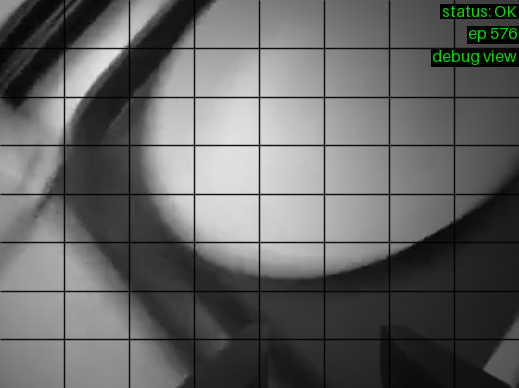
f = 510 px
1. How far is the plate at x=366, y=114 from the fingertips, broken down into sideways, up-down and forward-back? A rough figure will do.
Right 4 cm, up 3 cm, forward 22 cm.
